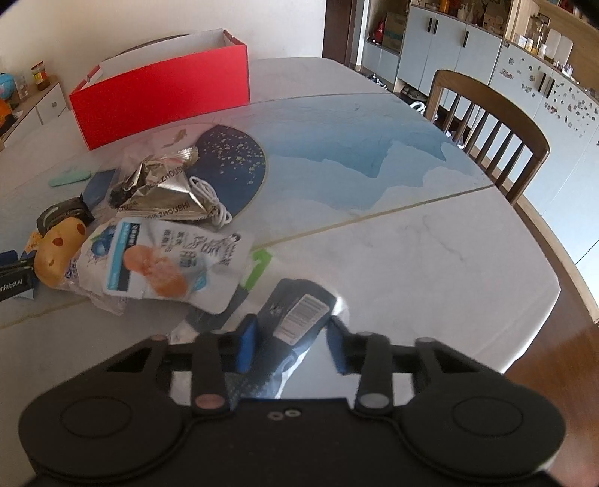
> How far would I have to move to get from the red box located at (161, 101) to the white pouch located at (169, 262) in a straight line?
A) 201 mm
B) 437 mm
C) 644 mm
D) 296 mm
D
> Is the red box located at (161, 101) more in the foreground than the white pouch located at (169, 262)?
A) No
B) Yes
A
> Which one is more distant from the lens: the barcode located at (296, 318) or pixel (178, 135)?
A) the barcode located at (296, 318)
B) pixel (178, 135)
B
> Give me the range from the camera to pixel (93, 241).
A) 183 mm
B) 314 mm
A
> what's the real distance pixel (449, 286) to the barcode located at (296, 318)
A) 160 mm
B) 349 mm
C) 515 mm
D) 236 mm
A
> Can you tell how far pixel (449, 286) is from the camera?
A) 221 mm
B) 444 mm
A
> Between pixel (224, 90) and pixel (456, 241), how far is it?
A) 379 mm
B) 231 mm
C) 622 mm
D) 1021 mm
A
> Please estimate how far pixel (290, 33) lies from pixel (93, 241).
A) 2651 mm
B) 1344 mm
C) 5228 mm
B
